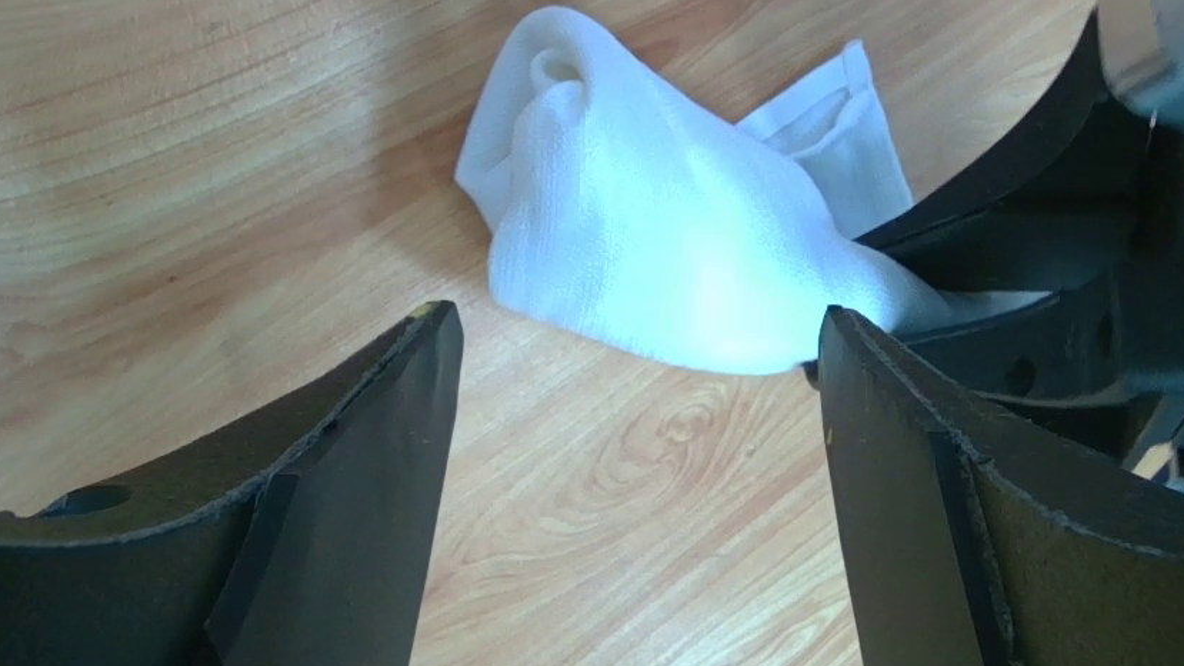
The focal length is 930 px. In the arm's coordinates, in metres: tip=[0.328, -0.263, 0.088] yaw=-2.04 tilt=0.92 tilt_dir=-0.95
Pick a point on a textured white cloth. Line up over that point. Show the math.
Textured white cloth: pixel (671, 249)
Where the gripper would land: (524, 287)
Offset right in the image ~ 0.026 m
Offset up in the image ~ 0.009 m
Image right, in the arm's axes = (cos(yaw), sin(yaw)) = (cos(-2.04), sin(-2.04)) = (-0.452, -0.892)
Image up, in the arm's axes = (-sin(yaw), cos(yaw)) = (0.892, -0.452)
Move = offset right * image right + offset up * image up = 0.026 * (-0.452, -0.892) + 0.009 * (0.892, -0.452) = (-0.004, -0.027) m
Target = tip + move = (0.328, -0.263) + (-0.004, -0.027) = (0.324, -0.290) m
Distance to move = sqrt((-0.004)**2 + (-0.027)**2) = 0.027 m
Already lined up (within 0.02 m)? 0.027 >= 0.02, so no
